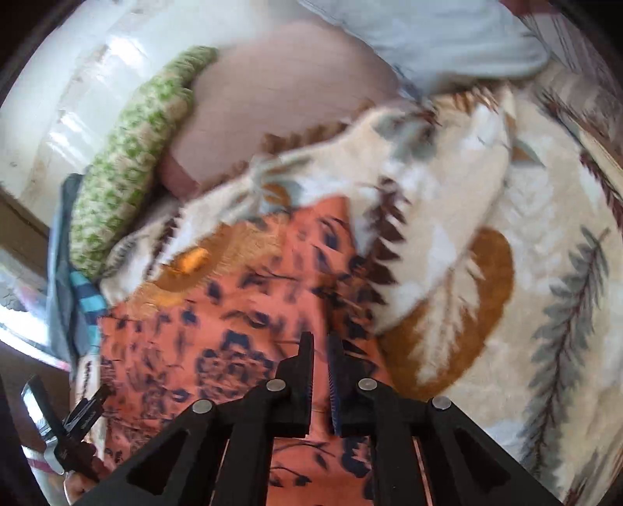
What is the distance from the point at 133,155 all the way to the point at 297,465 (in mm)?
514

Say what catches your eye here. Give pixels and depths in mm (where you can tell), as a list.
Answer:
- pale blue cloth (428, 35)
- pink cushion (280, 113): 353 mm

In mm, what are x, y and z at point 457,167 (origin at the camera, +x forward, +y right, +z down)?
(195, 144, -109)

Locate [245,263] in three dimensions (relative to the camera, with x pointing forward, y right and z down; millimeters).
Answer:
(241, -73, -11)

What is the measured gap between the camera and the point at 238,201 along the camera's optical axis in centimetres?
31.7

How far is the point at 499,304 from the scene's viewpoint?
5.32 inches

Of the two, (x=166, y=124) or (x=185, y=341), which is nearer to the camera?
(x=185, y=341)

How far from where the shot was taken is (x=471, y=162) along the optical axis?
0.609 ft

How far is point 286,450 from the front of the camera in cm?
14.4

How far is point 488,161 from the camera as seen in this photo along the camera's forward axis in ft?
0.565

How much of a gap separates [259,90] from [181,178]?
24.3cm

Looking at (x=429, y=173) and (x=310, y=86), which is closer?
(x=429, y=173)

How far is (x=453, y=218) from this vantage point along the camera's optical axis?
174 mm

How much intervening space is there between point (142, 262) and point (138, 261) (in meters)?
0.018

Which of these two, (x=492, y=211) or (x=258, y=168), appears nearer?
(x=492, y=211)

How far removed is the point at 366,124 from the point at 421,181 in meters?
0.115

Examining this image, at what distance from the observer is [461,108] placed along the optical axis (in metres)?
0.225

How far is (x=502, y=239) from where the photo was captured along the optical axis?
0.154m
